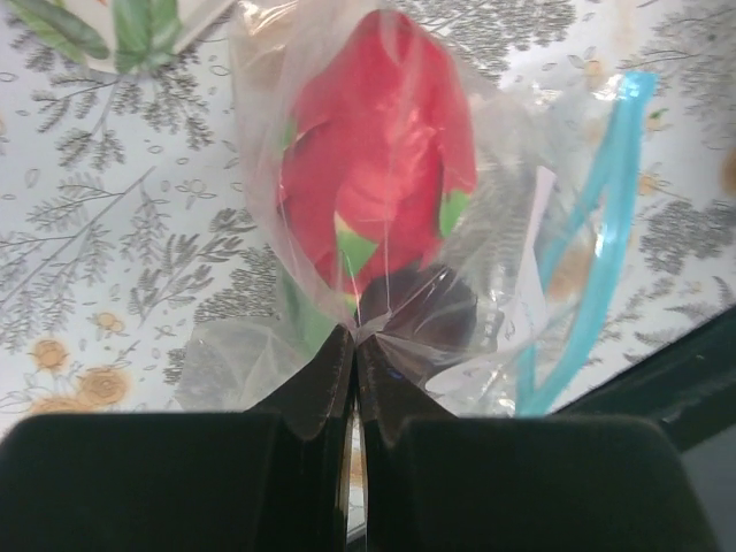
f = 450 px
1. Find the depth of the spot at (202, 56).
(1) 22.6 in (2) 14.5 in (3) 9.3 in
(3)
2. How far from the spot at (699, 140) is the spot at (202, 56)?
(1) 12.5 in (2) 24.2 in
(1)
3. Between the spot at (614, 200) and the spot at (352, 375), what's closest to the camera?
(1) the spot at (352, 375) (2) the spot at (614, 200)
(1)
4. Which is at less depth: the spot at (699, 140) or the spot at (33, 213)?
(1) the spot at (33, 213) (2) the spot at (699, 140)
(1)
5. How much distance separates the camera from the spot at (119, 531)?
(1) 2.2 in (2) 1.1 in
(2)
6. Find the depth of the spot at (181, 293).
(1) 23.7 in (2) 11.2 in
(2)
